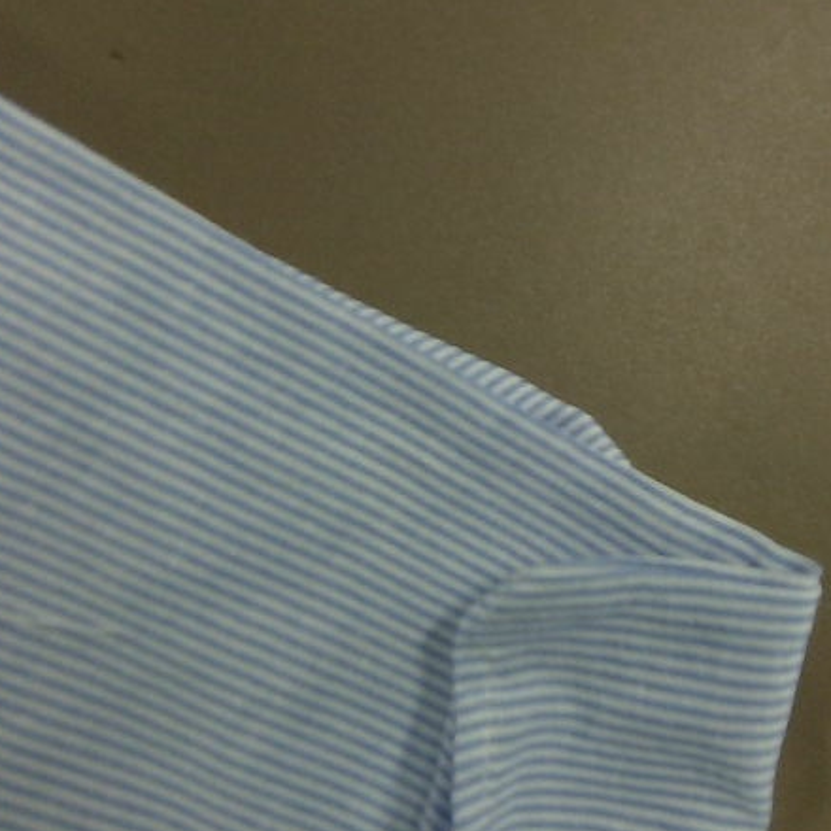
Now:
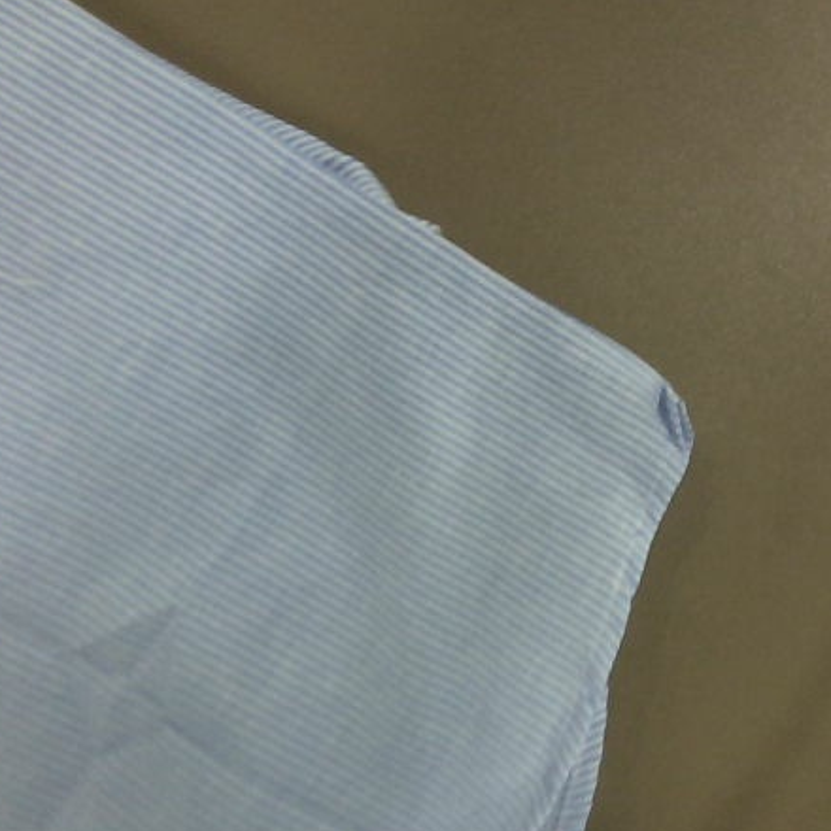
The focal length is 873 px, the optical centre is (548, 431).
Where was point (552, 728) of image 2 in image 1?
out of view
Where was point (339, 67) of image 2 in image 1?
[540, 266]
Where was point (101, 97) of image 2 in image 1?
[215, 338]
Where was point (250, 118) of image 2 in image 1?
[444, 360]
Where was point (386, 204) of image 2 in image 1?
[638, 476]
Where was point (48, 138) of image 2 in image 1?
[132, 407]
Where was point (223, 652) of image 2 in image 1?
out of view
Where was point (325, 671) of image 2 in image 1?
out of view
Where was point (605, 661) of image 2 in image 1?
out of view
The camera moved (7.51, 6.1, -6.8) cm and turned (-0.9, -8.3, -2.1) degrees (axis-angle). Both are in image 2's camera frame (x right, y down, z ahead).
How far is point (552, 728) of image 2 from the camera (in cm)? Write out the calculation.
Match in image 1: out of view, so can't triangulate
Depth by eye ≈ 21.5 cm
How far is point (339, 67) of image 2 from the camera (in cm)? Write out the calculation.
Match in image 1: (540, 266)
Lens distortion: small
Corrected for the turn = (540, 266) rotated by (0.9, 8.3, 2.1) degrees = (674, 252)
Shift in x = 674 - 339 = 335 px
Pixels from centre = 674 - 548 = 126 px
Depth = (focal length · move right - pixels from centre · move ahead) / shift = (873 · 7.51 - 126 · (-6.8)) / 335 = (6556.23 - (-856.8)) / 335 = 7413.03 / 335 = 22.1 cm
